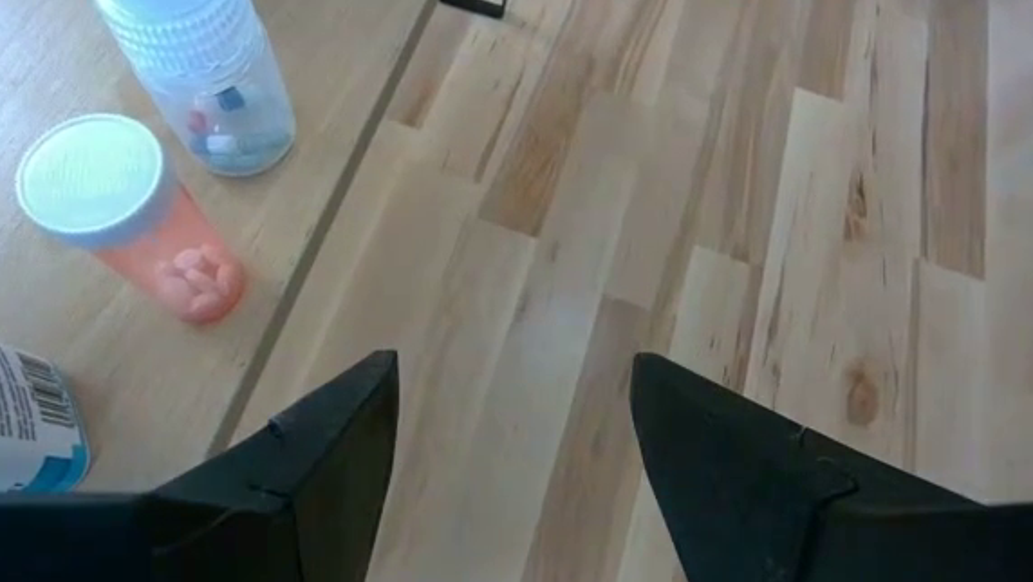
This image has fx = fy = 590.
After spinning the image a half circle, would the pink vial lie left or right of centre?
Right
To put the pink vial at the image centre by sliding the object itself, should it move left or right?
Right
